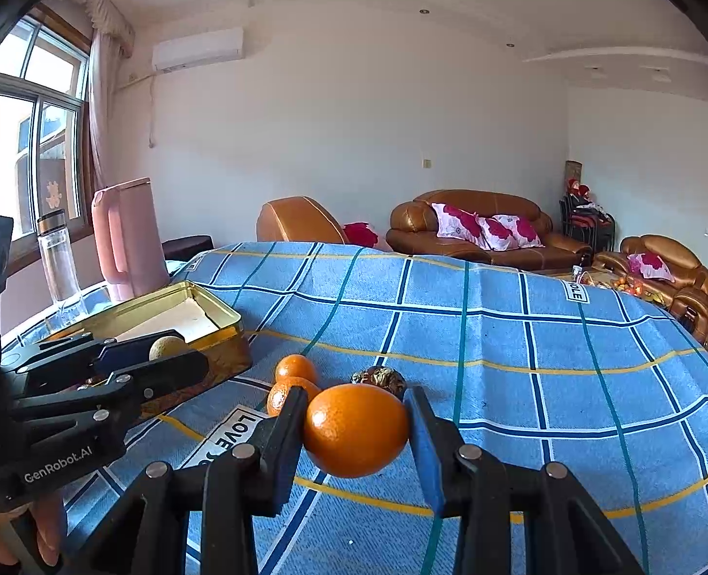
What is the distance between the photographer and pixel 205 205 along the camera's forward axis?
225.4 centimetres

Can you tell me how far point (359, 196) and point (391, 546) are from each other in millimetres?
2721

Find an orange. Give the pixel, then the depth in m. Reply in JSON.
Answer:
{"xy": [356, 430], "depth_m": 0.088}

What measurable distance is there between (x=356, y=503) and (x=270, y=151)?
258.7cm

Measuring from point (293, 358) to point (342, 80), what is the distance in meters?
2.758

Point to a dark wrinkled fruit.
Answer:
(382,379)

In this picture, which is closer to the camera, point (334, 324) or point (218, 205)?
point (334, 324)

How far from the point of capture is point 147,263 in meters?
0.457

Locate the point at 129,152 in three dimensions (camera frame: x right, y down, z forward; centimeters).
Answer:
(-189.6, -121.8, 182.9)

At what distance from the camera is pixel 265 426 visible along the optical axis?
0.286 feet

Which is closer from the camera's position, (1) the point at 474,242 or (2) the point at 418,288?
(2) the point at 418,288

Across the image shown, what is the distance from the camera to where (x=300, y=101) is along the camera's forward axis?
2190 millimetres

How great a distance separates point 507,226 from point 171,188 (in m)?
2.995

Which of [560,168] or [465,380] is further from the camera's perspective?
[560,168]

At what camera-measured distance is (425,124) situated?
2578 millimetres

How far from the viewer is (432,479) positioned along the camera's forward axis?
6.8 cm

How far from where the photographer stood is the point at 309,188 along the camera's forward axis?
2.494m

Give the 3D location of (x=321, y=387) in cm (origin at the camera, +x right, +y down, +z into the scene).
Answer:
(-2.9, 8.8, 25.3)

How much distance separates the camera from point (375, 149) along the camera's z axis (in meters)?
2.540
